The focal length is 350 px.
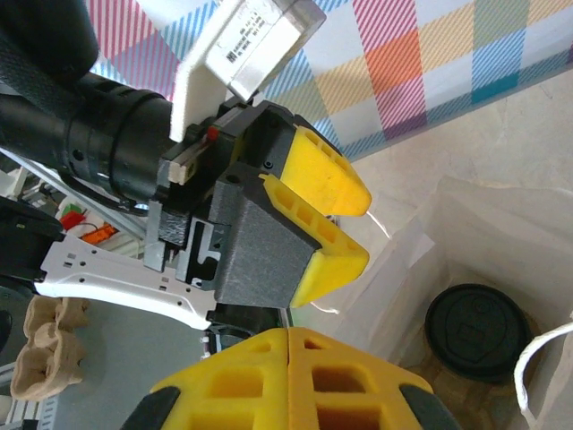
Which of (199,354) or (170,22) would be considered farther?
(199,354)

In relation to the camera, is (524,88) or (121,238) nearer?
(524,88)

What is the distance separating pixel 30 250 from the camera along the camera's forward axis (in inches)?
14.78

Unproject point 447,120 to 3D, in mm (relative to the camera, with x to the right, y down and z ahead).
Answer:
(298, -173, 632)

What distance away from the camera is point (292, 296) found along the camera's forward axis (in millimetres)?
149

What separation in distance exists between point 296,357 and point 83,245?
403 mm

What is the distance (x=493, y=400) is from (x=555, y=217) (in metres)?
0.226

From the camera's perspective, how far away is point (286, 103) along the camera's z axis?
60.9 cm

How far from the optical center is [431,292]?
39.0 cm

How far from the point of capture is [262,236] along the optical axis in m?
0.137

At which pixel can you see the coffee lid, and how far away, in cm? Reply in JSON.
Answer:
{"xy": [474, 331], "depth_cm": 32.1}

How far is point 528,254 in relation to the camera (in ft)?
0.959

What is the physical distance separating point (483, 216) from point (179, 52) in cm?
45.5

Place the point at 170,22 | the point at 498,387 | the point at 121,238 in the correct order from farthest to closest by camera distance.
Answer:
1. the point at 121,238
2. the point at 170,22
3. the point at 498,387

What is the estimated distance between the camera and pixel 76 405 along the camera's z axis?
0.619 metres

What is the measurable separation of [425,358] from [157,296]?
1.057 feet

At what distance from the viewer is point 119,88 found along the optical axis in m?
0.178

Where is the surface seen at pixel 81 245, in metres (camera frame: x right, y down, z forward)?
(-0.230, 0.034, 0.401)
